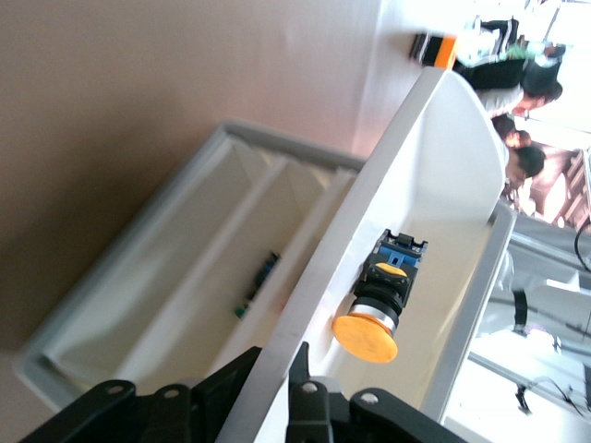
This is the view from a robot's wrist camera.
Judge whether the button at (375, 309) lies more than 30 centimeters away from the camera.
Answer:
nope
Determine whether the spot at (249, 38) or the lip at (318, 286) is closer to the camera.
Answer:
the lip at (318, 286)
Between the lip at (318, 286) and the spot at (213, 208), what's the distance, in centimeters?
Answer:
around 22.7 centimeters
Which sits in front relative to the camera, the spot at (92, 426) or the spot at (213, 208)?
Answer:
the spot at (92, 426)
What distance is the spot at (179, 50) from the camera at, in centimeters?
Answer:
around 29.6 centimeters
